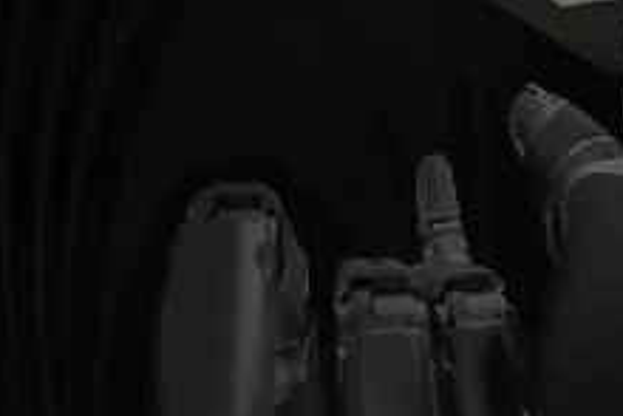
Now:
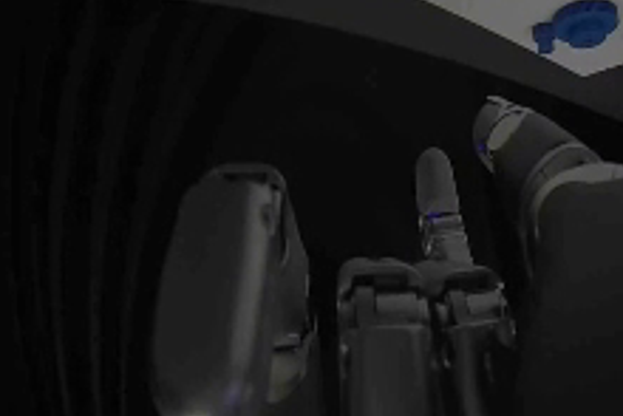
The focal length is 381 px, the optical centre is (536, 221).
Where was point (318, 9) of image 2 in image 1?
out of view
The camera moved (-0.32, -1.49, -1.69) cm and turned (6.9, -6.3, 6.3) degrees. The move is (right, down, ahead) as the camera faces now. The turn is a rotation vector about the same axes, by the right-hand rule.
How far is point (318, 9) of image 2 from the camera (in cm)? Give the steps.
Same point in image 1: out of view, so can't triangulate
Depth ≈ 25.8 cm
